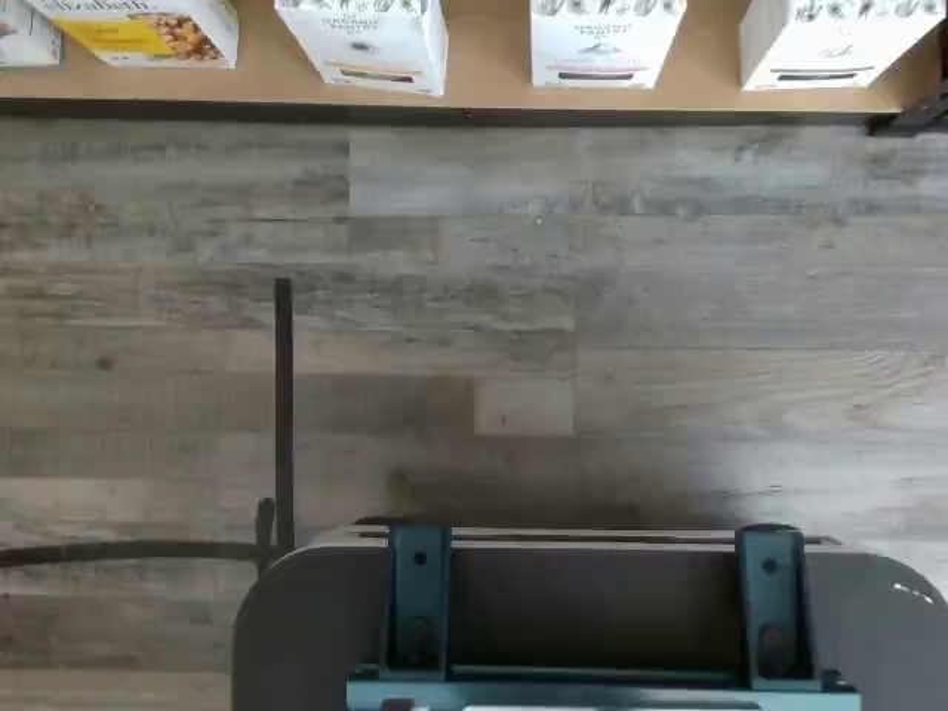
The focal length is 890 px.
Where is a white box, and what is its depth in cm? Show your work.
Location: (797, 43)
Edges: (741, 45), (911, 45)
Apparent size = 911 - 741 = 170 px
True size ~ 15.2 cm
Depth = focal length * true size / apparent size = 890 * 15.2 / 170 = 79.6 cm
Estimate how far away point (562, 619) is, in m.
0.632
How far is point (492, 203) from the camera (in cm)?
96.0
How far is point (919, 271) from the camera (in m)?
0.937
